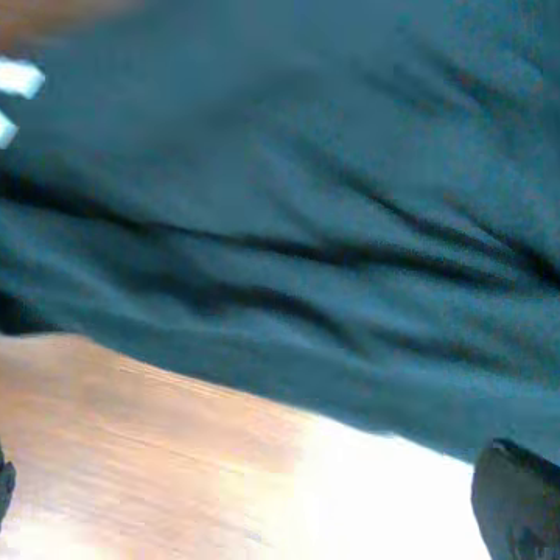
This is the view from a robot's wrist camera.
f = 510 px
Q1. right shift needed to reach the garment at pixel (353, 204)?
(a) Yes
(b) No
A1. a

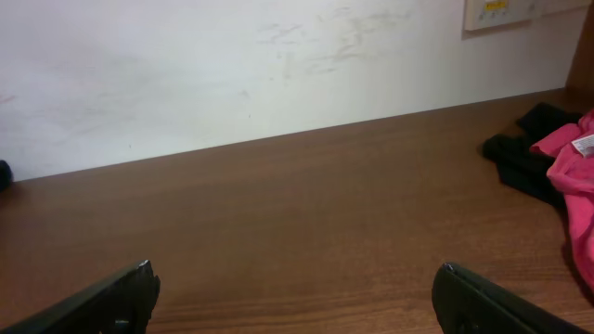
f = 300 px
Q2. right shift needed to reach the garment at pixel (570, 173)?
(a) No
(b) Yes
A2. b

